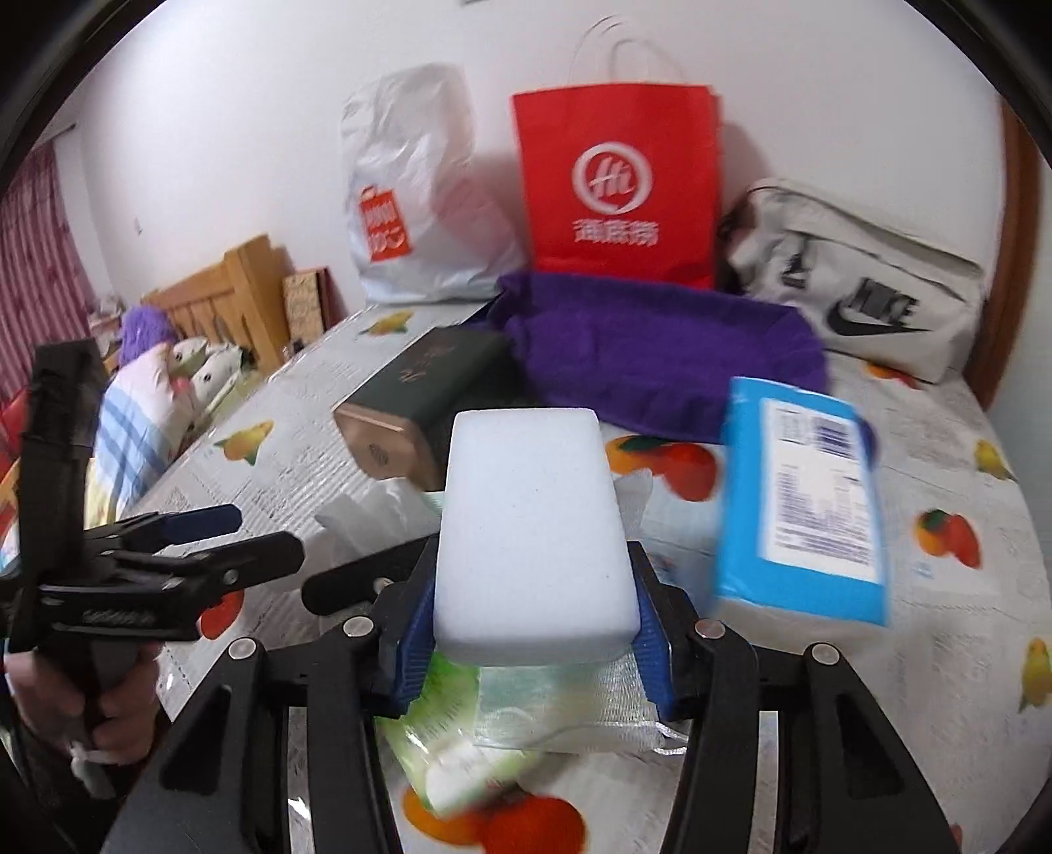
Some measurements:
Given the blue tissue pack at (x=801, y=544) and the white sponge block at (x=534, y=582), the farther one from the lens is the blue tissue pack.
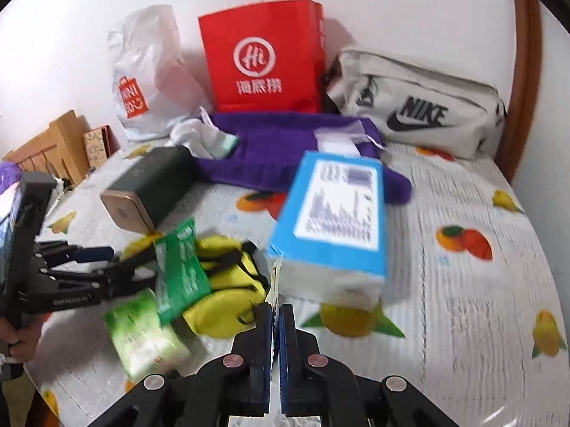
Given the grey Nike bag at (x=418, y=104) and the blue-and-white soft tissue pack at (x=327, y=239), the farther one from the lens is the grey Nike bag.
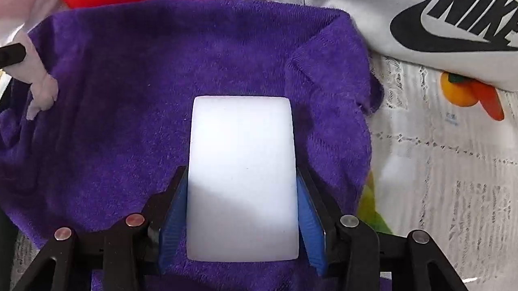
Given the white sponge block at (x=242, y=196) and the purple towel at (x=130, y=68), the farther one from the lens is the purple towel.
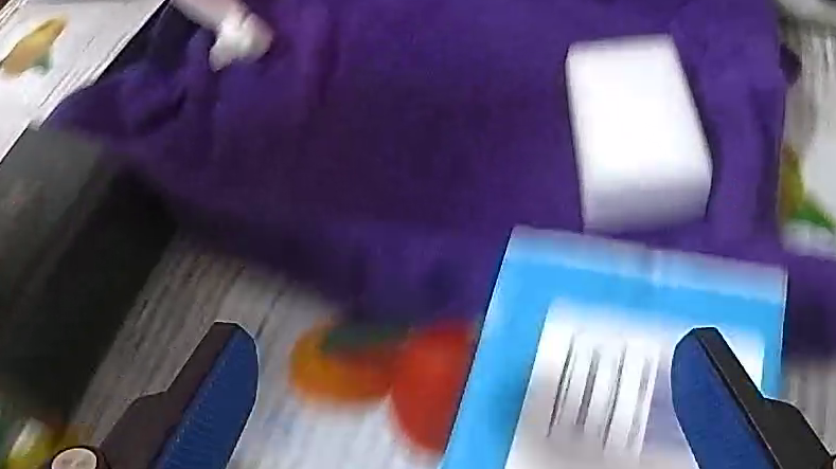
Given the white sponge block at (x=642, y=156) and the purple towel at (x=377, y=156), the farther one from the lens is the purple towel.
